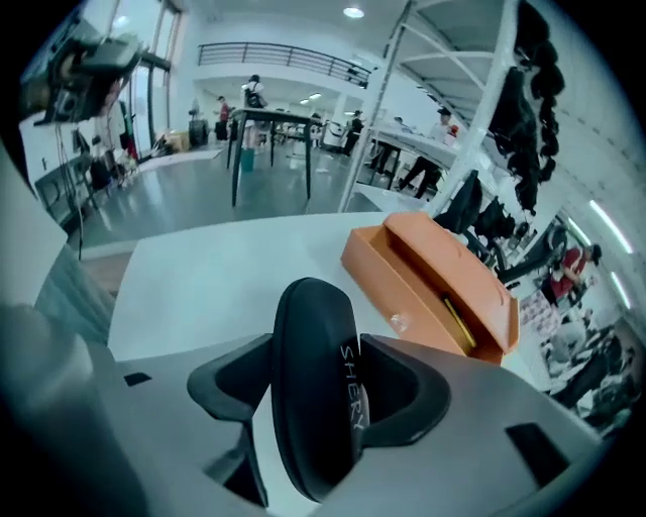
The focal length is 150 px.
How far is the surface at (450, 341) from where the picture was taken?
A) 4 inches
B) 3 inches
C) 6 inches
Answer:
A) 4 inches
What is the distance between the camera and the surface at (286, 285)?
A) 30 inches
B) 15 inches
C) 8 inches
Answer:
C) 8 inches
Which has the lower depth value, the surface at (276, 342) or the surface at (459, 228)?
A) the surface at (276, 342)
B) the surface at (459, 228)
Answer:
A) the surface at (276, 342)
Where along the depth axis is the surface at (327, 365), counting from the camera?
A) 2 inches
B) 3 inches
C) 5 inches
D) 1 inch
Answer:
B) 3 inches
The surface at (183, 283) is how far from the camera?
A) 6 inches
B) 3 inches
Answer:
A) 6 inches
